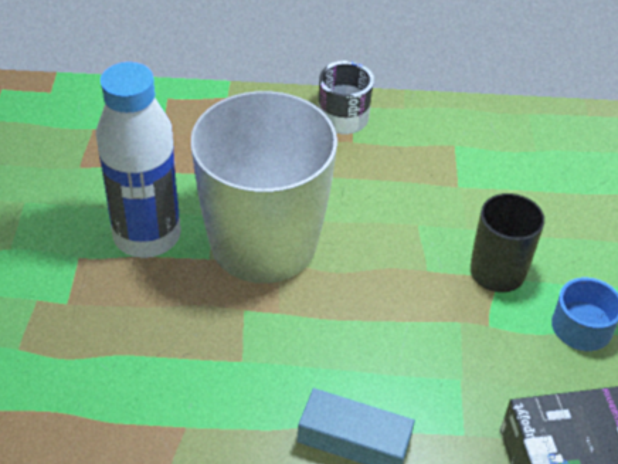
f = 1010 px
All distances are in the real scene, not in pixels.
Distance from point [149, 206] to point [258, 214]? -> 7.9 cm
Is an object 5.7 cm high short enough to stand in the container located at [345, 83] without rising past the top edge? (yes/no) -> no
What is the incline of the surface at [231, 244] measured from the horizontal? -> 84 degrees
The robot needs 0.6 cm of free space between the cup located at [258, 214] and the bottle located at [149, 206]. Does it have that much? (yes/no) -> yes
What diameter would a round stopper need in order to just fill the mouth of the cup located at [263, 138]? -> 8.3 cm
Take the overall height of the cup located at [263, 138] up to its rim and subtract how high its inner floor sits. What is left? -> 8.9 cm
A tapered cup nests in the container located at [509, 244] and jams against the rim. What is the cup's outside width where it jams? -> 3.6 cm
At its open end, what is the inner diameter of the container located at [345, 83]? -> 3.5 cm
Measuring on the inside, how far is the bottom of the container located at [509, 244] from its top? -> 5.0 cm
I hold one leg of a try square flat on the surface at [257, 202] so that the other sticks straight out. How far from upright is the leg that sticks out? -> 89 degrees
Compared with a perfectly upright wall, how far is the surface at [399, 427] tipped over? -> 90 degrees
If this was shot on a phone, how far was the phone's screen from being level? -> 42 degrees
